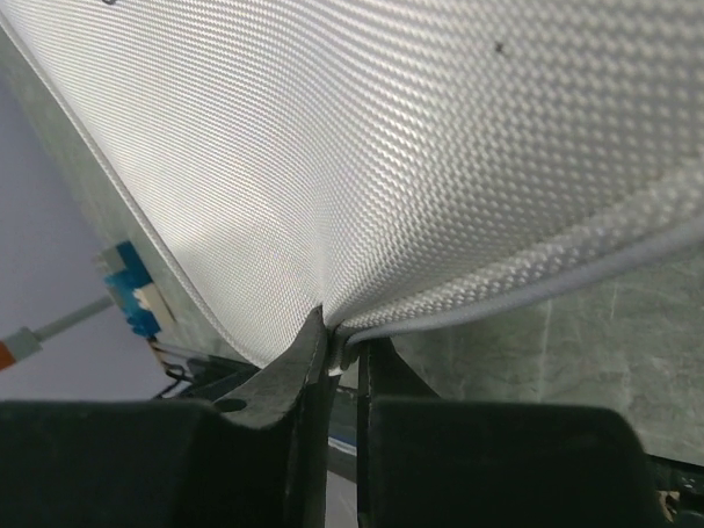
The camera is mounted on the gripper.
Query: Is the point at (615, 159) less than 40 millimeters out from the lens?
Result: nope
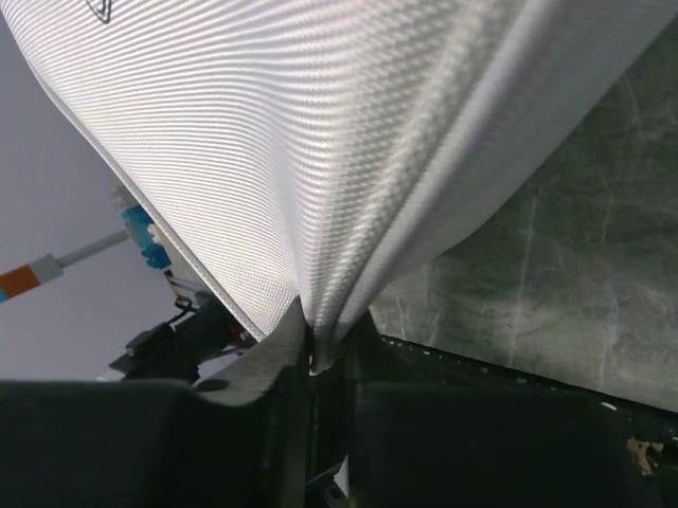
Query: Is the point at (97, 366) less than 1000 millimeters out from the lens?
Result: yep
